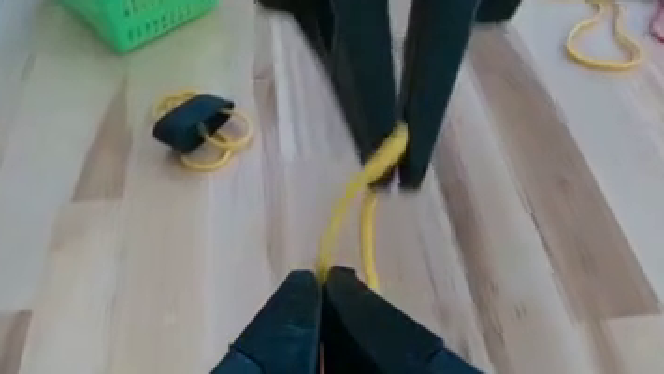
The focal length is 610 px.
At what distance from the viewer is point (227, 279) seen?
0.309 m

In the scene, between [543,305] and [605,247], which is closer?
[543,305]

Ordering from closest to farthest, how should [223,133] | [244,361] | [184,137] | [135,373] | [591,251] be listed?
[244,361], [135,373], [591,251], [184,137], [223,133]

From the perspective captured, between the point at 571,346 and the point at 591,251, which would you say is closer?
the point at 571,346

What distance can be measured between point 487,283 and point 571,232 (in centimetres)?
5.8

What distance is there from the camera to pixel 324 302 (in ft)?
0.293

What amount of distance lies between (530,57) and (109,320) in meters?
0.322

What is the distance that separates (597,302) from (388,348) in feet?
0.867

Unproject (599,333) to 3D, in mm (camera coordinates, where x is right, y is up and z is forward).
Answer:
(123, -68, 295)

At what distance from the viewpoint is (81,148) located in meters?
0.368

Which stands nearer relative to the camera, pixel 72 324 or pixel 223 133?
pixel 72 324

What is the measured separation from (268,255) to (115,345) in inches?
3.52

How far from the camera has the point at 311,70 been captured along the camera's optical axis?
422mm

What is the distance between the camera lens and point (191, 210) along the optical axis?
0.338 meters

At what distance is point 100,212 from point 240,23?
0.641 feet

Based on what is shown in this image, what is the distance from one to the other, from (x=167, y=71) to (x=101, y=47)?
0.062 m

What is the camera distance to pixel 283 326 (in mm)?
78

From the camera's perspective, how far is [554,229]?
1.098 ft

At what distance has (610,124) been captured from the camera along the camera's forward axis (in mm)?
388

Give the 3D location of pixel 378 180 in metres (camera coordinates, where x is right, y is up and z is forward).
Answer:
(0.009, 0.001, 0.129)

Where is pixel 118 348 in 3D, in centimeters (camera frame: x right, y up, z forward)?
(-10.3, -7.8, 28.1)

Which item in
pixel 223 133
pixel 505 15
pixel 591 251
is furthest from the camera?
pixel 223 133

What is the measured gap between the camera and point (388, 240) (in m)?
0.328
